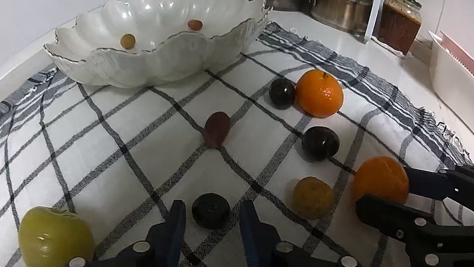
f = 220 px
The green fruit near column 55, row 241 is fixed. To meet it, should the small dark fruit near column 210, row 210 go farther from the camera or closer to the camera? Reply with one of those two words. closer
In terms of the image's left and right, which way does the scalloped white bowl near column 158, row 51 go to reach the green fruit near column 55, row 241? left
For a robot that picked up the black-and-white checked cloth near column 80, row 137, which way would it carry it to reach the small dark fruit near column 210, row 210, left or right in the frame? right
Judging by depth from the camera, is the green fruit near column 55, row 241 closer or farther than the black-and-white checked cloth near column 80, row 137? closer
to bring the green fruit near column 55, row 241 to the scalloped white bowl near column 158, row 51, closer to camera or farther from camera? farther
